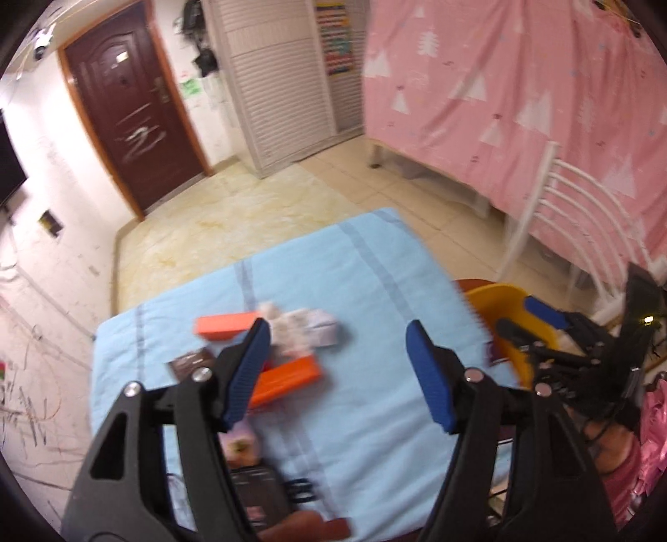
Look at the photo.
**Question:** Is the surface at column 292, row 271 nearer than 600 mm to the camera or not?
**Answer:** yes

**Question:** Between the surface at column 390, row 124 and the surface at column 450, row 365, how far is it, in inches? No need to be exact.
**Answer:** roughly 65 in

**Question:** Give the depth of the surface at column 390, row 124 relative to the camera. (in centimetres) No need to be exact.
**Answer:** Approximately 142 cm.

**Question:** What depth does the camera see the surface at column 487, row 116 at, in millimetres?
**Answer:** It's 941 mm away.

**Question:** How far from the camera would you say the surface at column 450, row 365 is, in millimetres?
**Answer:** Close to 83 mm.

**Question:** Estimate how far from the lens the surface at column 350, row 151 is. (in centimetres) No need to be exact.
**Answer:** Around 206 cm.

